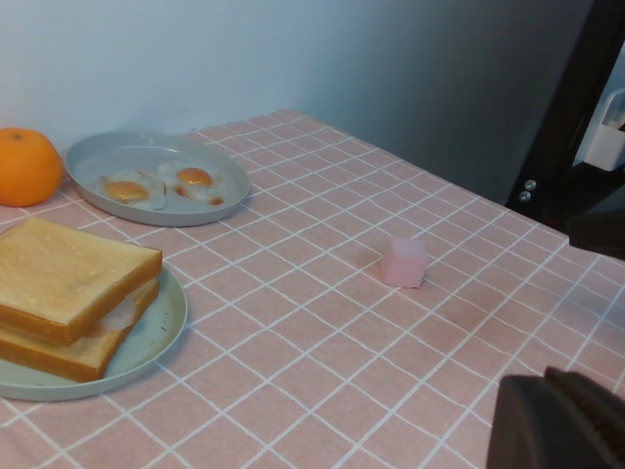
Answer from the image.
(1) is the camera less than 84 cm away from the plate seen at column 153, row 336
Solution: yes
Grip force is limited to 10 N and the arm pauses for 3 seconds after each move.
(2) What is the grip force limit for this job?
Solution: The grip force limit is 10 N.
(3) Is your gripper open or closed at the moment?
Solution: It looks open
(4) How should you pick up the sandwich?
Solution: Gently, keeping it level so the layers stay together
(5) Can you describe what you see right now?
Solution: A table with a pink tiled-pattern surface holds a sandwich on a plate, two fried eggs on another round dish, an orange fruit and a small pink block, with dark gripper parts at the right edge.
